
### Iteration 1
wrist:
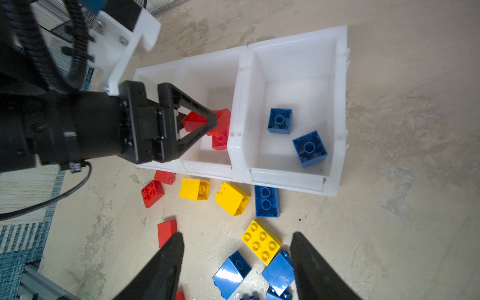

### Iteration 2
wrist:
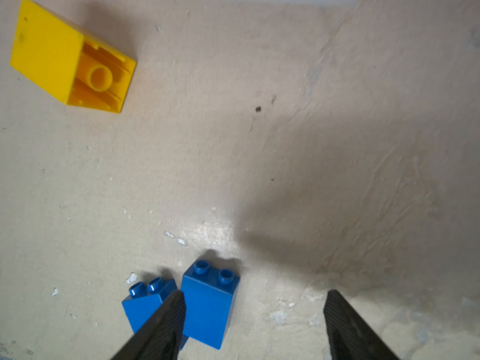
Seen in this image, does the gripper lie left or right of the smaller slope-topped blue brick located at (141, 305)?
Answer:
right
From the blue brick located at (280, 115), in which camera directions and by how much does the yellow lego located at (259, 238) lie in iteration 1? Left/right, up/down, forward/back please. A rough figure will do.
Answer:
4 centimeters to the left, 16 centimeters down, 2 centimeters back
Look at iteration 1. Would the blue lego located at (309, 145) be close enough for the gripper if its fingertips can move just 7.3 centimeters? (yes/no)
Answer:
no
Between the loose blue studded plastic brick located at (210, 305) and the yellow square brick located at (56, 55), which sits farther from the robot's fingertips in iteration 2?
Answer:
the yellow square brick
